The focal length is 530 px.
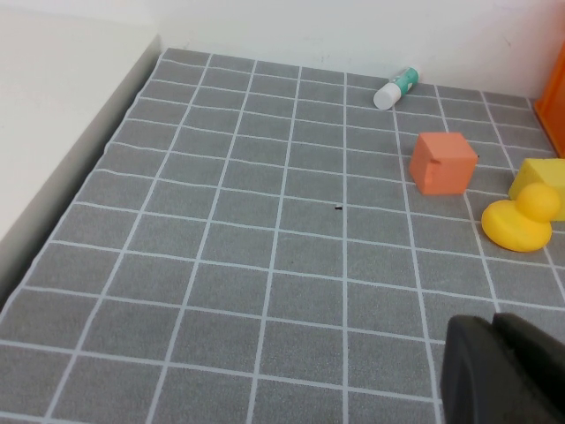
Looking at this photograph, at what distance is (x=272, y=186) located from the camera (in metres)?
0.415

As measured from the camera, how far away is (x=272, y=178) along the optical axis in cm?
42.3

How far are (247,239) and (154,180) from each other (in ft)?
0.312

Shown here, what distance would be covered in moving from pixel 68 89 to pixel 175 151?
0.394 ft

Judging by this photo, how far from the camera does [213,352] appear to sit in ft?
0.970

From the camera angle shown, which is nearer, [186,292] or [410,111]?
[186,292]

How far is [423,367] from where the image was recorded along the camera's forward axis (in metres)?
0.301

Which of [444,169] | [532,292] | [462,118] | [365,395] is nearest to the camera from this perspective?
[365,395]

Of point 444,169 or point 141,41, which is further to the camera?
point 141,41

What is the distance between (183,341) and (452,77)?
0.425 meters

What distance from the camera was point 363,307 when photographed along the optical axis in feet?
1.083

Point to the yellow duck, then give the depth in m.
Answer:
[521, 222], 0.373 m

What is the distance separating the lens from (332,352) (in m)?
0.303

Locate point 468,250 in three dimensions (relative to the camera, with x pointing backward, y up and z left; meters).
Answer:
(-0.379, -0.022, -0.134)

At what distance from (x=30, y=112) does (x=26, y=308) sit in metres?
0.201

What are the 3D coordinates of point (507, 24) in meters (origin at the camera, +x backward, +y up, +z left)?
(-0.532, 0.193, -0.225)

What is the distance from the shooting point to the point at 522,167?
1.362 ft

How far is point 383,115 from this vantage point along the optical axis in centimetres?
51.6
